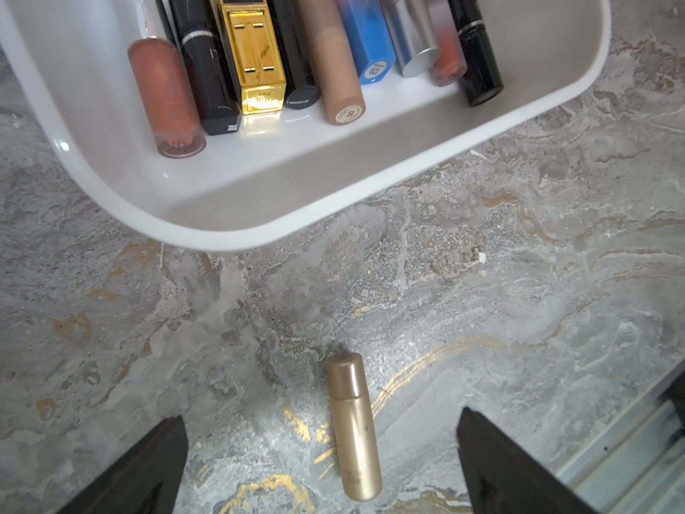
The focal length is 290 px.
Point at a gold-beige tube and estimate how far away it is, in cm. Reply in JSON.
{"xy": [352, 418], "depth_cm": 14.3}
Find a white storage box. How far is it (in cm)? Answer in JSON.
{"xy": [269, 179], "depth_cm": 15.8}
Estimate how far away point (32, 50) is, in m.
0.09
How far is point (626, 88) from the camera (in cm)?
23.4
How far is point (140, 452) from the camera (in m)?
0.07
